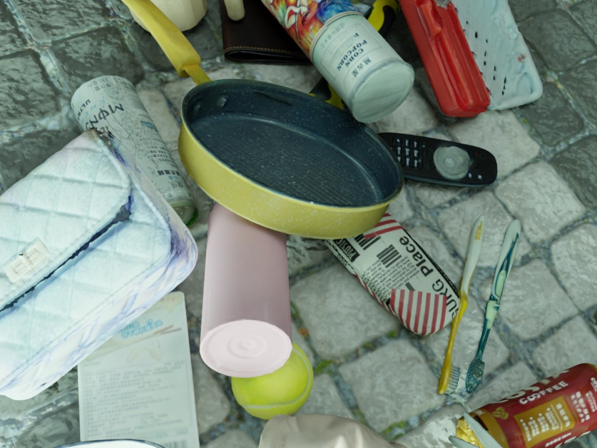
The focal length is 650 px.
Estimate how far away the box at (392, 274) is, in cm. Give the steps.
Opposite edges: (360, 234), (446, 326)
Real span ≈ 11.7 cm
Span in pixels = sqrt((446 - 360)^2 + (326 - 234)^2) = 126 px
Depth = focal length * real span / span in pixels = 650 * 11.7 / 126 = 60.4 cm
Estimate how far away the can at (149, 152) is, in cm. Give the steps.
Opposite edges: (103, 75), (186, 225)
Real span ≈ 15.2 cm
Span in pixels = sqrt((186 - 103)^2 + (225 - 75)^2) = 171 px
Depth = focal length * real span / span in pixels = 650 * 15.2 / 171 = 57.8 cm
